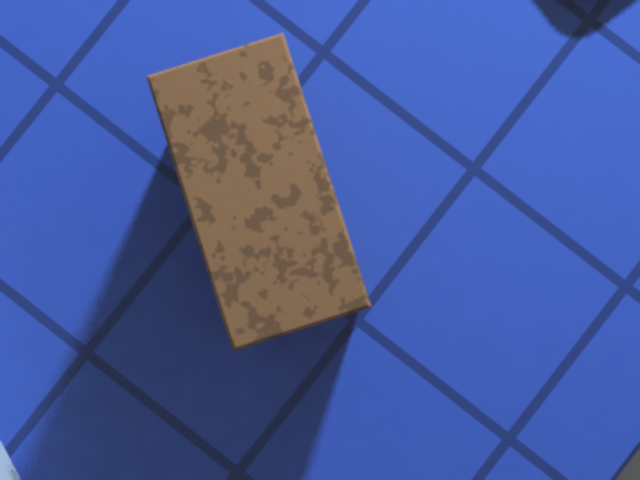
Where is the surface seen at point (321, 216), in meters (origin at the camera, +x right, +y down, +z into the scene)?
(0.000, -0.006, 0.231)

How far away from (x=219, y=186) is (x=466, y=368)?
10.0 centimetres

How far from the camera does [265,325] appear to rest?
23.0 centimetres

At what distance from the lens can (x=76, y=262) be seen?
0.943 ft

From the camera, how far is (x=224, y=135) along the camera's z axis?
0.232 metres

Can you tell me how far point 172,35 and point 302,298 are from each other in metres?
0.104

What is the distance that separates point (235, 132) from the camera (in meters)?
0.232

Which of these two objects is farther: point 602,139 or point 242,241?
point 602,139

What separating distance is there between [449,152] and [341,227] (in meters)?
0.071

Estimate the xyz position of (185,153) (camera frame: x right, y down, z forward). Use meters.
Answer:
(-0.032, -0.021, 0.231)

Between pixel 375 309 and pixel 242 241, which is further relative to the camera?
pixel 375 309

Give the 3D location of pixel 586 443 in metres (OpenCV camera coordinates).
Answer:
(0.078, 0.060, 0.285)

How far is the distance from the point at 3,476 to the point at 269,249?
0.109m

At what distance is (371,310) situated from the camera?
0.941 ft

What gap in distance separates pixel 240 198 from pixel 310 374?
0.248 ft

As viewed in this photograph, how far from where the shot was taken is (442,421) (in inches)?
11.24

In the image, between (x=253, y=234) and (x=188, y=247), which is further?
(x=188, y=247)

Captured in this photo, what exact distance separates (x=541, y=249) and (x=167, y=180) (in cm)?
11.2

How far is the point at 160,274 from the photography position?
287 mm

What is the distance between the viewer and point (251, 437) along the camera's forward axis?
0.285 m

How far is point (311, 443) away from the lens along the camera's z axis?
0.285 m
